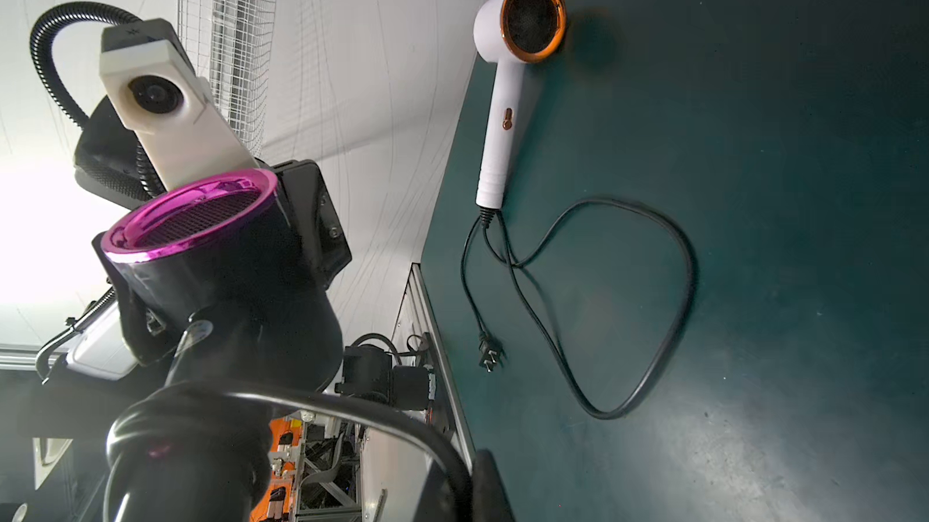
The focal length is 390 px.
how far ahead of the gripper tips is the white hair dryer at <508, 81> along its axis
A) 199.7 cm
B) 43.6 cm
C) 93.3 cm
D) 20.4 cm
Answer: B)
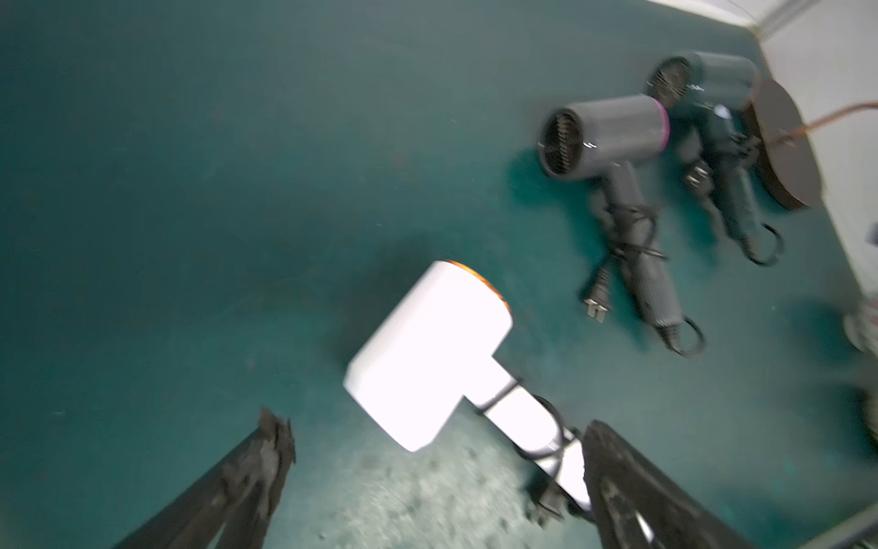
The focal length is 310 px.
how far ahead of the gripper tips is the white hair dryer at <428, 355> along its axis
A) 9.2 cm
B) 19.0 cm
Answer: A)
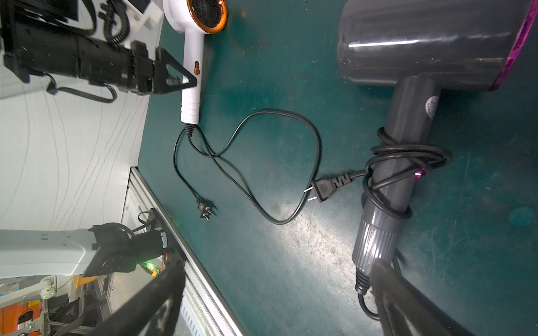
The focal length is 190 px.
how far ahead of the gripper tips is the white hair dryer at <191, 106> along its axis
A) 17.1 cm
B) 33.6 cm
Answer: B)
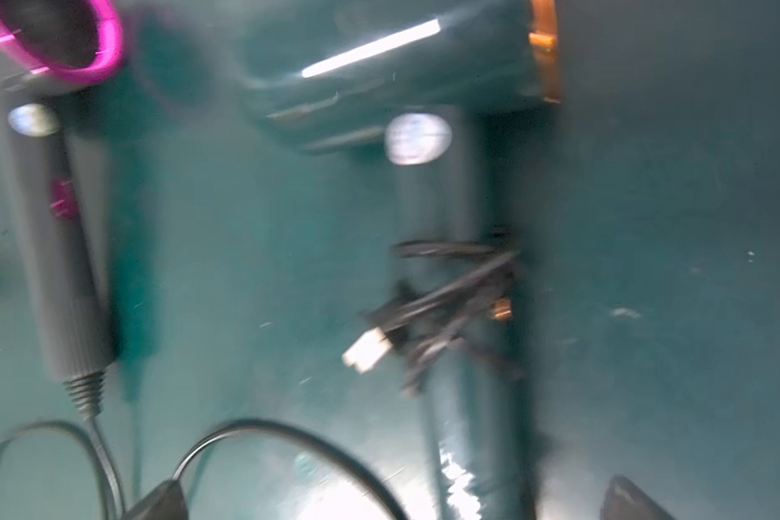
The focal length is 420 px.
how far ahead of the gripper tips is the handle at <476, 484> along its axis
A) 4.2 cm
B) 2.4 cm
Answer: A)
